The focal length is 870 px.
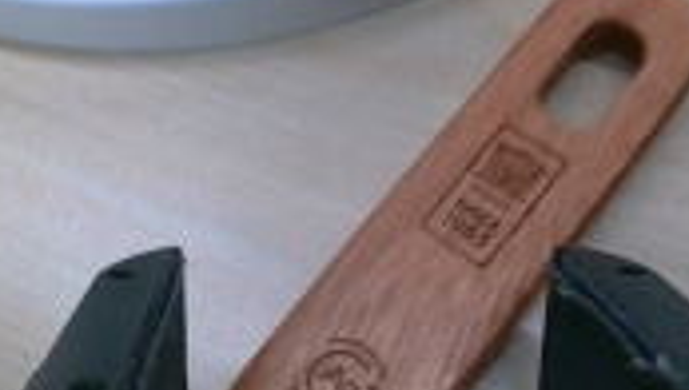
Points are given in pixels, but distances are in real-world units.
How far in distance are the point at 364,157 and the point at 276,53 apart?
0.080 feet

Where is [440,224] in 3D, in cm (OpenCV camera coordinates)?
(1.3, 0.4, 12.1)

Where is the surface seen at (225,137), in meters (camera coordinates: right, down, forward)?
(-0.019, -0.009, 0.138)

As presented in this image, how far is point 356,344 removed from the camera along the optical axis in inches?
4.51

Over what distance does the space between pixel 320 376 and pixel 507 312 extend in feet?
0.086

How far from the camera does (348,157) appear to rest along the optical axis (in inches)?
5.33

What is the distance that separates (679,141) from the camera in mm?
133

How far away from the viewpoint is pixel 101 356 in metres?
0.073

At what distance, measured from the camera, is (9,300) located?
5.07 inches

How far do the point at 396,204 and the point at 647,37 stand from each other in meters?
0.046

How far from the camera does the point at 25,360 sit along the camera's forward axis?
12.4cm

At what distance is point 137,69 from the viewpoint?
0.476 ft

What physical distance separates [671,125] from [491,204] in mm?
33

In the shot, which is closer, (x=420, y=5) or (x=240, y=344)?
(x=240, y=344)

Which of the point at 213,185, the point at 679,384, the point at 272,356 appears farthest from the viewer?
the point at 213,185

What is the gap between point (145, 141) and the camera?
139mm

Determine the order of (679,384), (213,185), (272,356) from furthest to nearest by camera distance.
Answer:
1. (213,185)
2. (272,356)
3. (679,384)

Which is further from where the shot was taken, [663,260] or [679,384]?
[663,260]

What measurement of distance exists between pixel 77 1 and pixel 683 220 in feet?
0.321

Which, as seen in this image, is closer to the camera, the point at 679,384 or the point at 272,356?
the point at 679,384

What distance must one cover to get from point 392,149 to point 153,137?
38 millimetres

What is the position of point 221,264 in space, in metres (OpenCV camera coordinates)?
(-0.019, 0.011, 0.129)

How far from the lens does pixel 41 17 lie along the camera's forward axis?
0.142m
